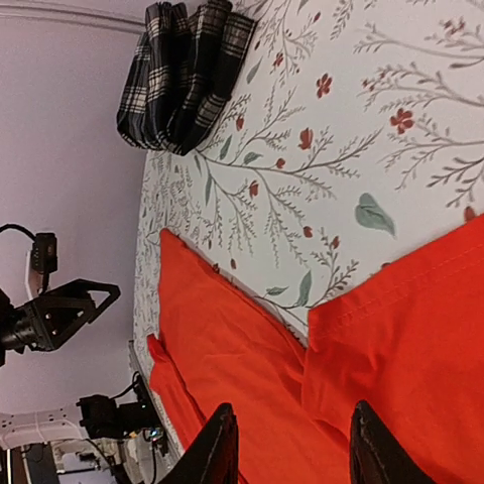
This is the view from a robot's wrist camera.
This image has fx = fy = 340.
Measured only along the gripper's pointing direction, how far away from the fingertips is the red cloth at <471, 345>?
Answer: 3.8 cm
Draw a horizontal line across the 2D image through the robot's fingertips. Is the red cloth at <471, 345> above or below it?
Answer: above
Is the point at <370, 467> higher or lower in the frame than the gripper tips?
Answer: lower
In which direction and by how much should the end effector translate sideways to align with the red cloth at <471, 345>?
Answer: right by 8.0 cm
